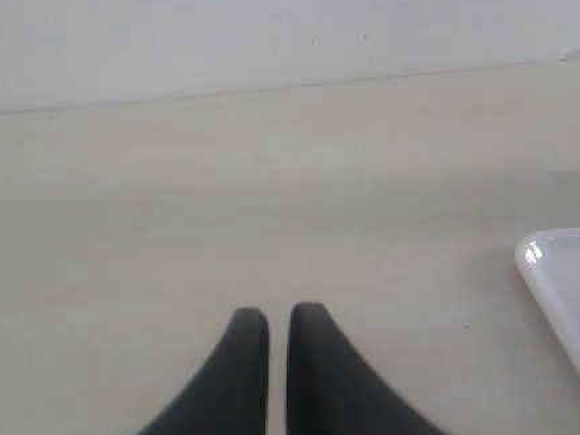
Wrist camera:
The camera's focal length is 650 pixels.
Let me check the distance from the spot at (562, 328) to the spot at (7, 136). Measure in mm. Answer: Approx. 486 mm
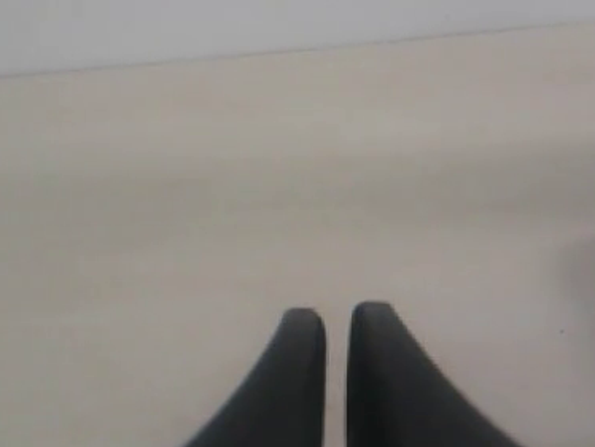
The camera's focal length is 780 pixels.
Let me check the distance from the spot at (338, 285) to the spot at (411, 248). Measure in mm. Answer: Approx. 48 mm
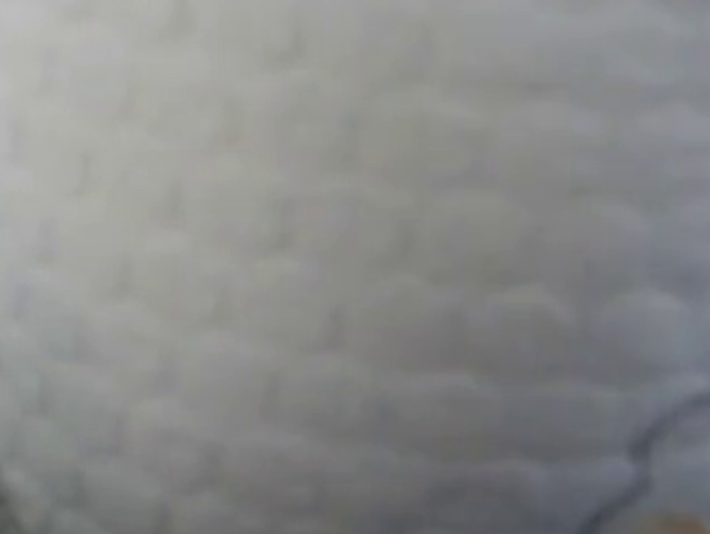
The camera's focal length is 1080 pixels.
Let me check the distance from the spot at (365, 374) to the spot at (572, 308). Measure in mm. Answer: Approx. 12 mm
